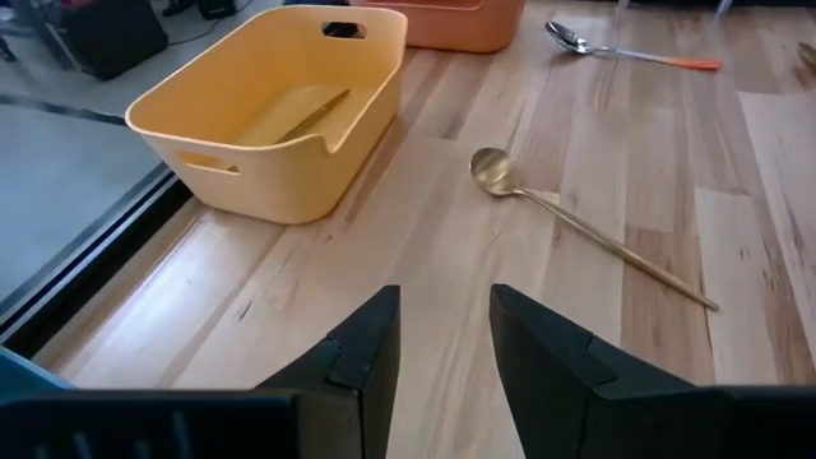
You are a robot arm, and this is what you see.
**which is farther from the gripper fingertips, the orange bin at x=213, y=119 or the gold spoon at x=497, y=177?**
orange bin

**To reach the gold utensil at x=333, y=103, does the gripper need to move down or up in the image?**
up

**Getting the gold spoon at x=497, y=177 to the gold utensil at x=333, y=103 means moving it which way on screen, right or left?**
left

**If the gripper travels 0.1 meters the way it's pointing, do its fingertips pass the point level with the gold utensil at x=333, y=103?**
No

